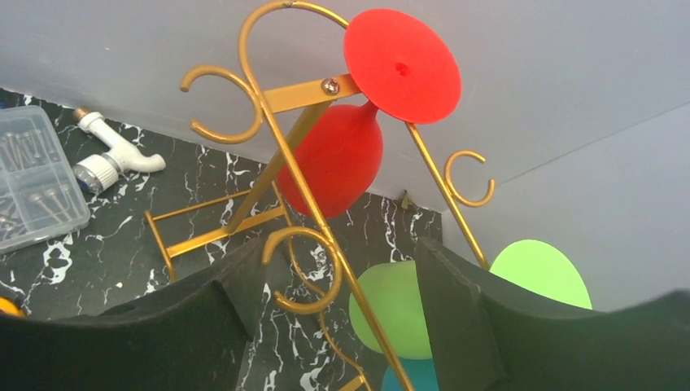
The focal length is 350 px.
> If you measured from the camera, would pixel (77, 137) or pixel (312, 155) be closer?
It's pixel (312, 155).
> If you measured from the camera, would pixel (175, 266) or pixel (530, 336) be closer?
It's pixel (530, 336).
> If you measured from the camera, would pixel (311, 65) or pixel (517, 358) be closer?
It's pixel (517, 358).
> How far off is pixel (52, 111) from whoever took this picture?
409 mm.
> What is the distance between pixel (530, 336) and pixel (175, 266), measured point to point?
Around 426 mm.
> What's the as-the-crow-flies distance from pixel (311, 65) to pixel (52, 111)?
That's roughly 315 mm.
